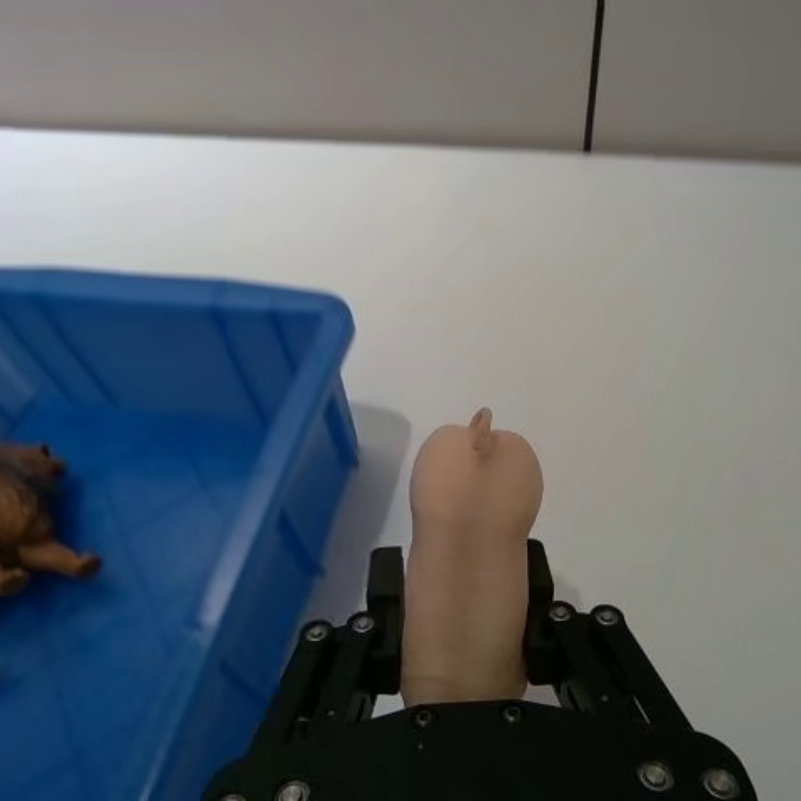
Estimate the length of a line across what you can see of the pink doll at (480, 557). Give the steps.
True span ≈ 2.6 cm
Endpoints: (409, 554), (524, 560)
Apparent span = √((524 − 409)² + (560 − 554)²) = 115 px
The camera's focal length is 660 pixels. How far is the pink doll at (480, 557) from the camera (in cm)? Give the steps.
Distance from the camera = focal length × true span ÷ apparent span = 660 × 2.6 ÷ 115 = 14.9 cm
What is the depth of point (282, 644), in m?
0.21
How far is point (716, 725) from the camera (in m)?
0.20
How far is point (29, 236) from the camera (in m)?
0.40
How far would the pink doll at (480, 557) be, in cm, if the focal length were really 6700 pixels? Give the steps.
Distance from the camera = focal length × true span ÷ apparent span = 6700 × 2.6 ÷ 115 = 151.5 cm
